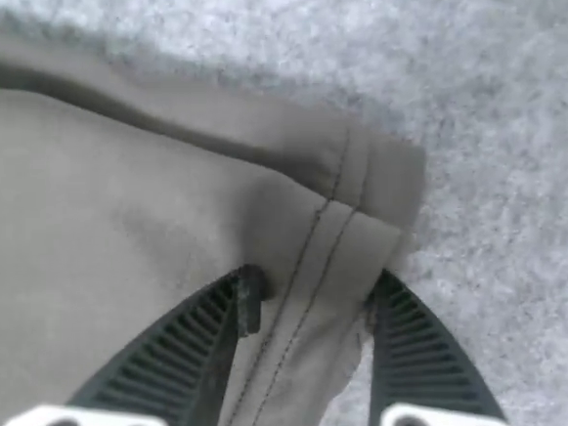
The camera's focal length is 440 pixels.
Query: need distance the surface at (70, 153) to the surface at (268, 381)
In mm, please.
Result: 91 mm
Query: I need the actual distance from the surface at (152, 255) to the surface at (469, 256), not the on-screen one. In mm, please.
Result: 100 mm
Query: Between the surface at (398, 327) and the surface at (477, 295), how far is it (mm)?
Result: 56 mm
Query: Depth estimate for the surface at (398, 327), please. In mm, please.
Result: 105 mm
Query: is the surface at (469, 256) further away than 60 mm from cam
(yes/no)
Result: Yes
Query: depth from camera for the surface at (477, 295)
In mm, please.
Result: 147 mm
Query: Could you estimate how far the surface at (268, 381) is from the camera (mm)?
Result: 142 mm
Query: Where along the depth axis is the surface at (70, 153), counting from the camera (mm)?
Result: 122 mm
